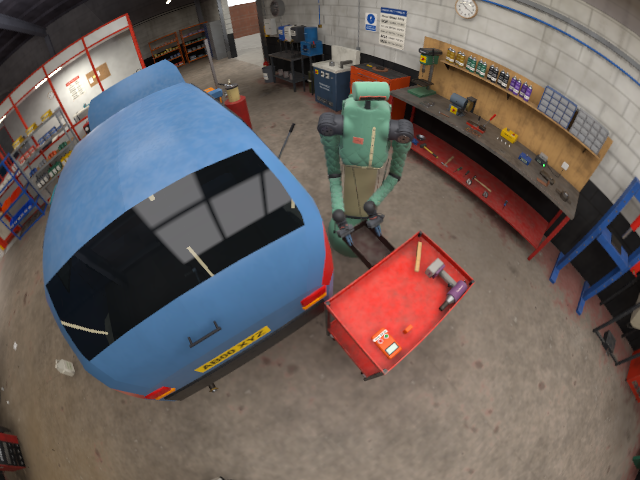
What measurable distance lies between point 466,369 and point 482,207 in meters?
2.06

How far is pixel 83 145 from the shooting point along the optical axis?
3.470 feet

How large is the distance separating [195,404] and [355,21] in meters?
5.57

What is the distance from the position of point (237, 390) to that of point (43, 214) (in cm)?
628.3

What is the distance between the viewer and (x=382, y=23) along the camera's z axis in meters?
2.74

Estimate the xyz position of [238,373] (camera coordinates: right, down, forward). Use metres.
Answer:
(-0.689, 1.129, 1.830)

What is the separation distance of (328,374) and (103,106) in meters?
3.73

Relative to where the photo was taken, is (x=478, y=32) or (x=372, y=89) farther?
(x=478, y=32)

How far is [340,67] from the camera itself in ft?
11.79

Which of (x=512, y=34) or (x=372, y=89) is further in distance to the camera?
(x=512, y=34)

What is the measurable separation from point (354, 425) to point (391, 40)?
474.2cm

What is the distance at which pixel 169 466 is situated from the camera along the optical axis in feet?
4.13

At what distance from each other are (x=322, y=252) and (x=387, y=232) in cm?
164.9

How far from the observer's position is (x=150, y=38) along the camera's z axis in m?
6.91

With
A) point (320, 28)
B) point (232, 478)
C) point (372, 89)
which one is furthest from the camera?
point (320, 28)

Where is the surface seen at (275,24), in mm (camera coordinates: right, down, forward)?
(-1128, -5463, 4610)

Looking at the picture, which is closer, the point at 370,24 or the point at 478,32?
the point at 478,32

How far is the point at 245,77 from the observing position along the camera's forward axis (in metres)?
5.89

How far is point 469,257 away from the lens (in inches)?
93.50

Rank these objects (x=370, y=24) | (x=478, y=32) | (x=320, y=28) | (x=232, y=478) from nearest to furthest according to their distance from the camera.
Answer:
(x=232, y=478) < (x=478, y=32) < (x=370, y=24) < (x=320, y=28)

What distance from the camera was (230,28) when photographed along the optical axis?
681.4 centimetres

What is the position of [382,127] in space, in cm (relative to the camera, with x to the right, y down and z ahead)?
(38.3, -68.9, 139.3)

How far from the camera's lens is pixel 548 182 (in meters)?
1.75
